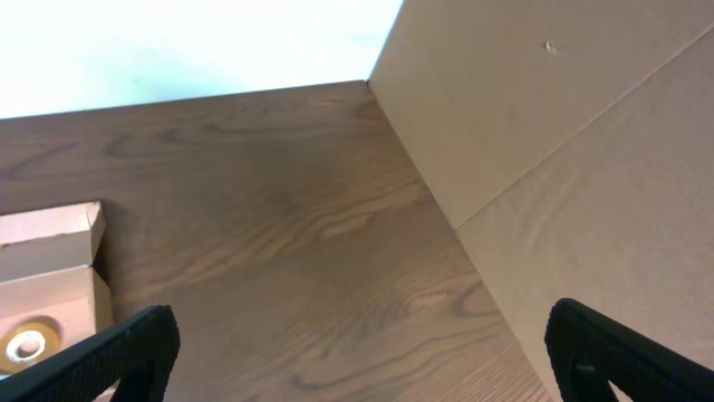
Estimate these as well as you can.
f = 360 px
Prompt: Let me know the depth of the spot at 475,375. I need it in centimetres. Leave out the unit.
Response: 61.3

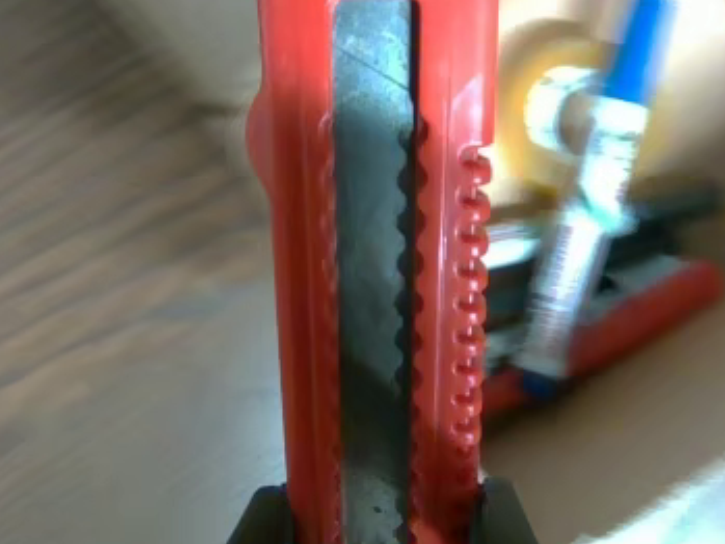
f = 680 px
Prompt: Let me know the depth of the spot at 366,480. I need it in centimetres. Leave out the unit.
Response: 7.9

